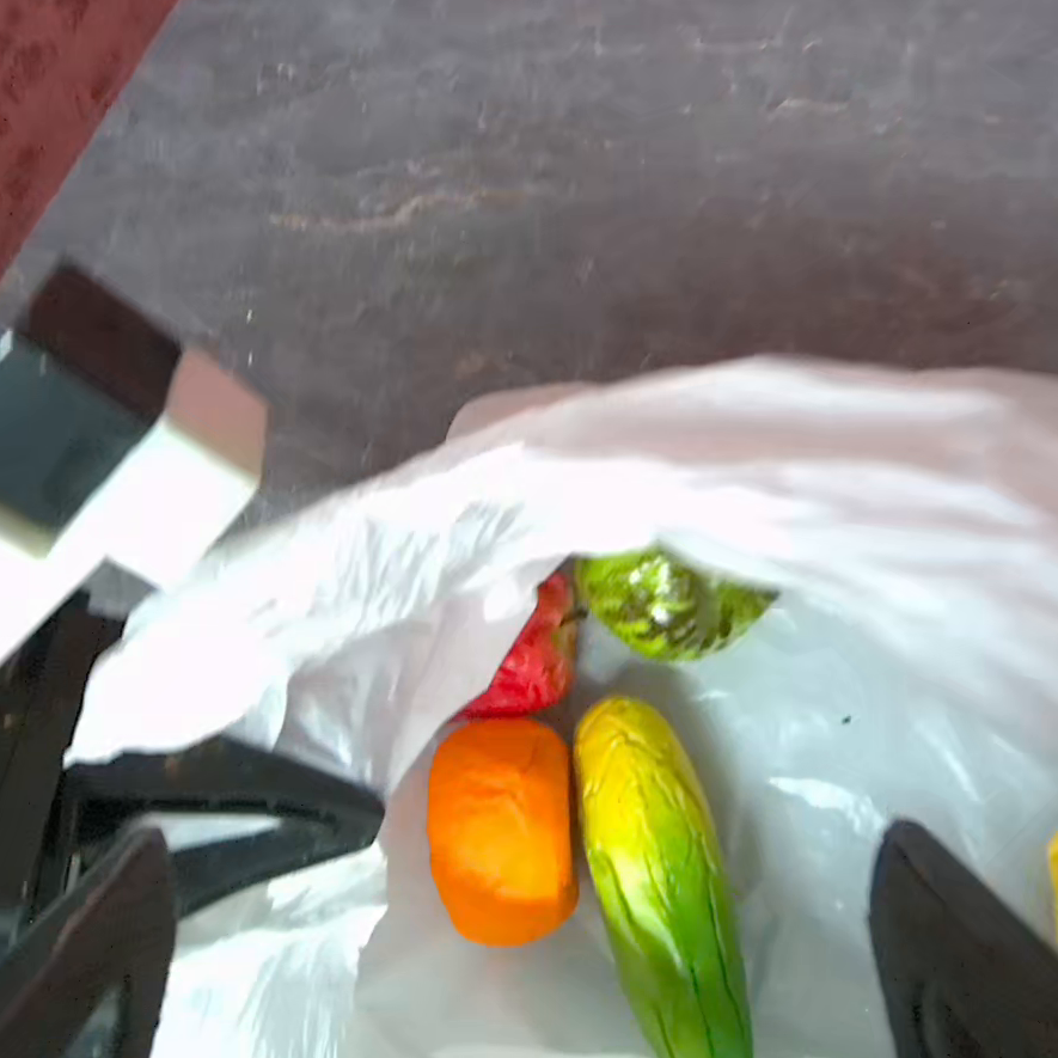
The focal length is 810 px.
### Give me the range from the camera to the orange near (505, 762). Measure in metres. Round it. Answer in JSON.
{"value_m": 0.31}

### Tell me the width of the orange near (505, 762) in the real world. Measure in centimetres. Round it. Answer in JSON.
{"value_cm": 5}

